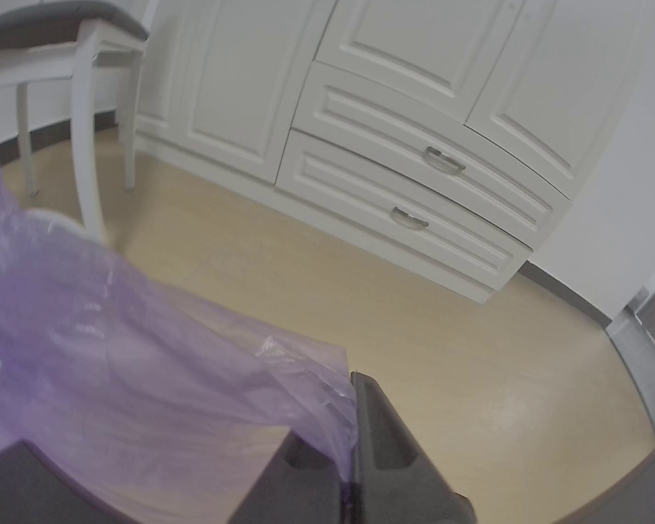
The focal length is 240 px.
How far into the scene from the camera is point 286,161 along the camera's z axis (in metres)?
0.631

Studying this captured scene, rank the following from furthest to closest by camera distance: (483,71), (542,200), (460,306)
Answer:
(460,306) → (542,200) → (483,71)

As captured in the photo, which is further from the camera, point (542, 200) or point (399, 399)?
point (542, 200)

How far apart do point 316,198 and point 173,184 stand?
0.462 m

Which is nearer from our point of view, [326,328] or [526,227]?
[326,328]

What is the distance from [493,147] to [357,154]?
34.7 centimetres

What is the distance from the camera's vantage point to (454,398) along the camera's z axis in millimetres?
416

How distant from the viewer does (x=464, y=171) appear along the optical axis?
0.510m

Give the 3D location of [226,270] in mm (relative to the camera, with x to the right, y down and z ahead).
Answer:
(-215, 19, 489)

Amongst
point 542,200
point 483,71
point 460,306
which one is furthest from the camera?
point 460,306

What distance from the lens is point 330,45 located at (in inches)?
17.08

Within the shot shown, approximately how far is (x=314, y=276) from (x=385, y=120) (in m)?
0.413

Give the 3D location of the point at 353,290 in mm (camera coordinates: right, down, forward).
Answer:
(65, 69, 579)

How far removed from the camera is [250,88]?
21.12 inches

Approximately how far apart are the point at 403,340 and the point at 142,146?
1.109 m

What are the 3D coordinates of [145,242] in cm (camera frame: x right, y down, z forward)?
(-40.9, -4.0, 45.7)

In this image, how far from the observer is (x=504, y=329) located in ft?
2.178

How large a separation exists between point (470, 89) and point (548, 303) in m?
1.255

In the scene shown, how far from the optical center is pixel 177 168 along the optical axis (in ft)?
2.416

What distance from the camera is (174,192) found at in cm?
63.3

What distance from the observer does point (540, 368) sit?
1.858 ft

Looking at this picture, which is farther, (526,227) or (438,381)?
(526,227)

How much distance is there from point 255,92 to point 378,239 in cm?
54.7
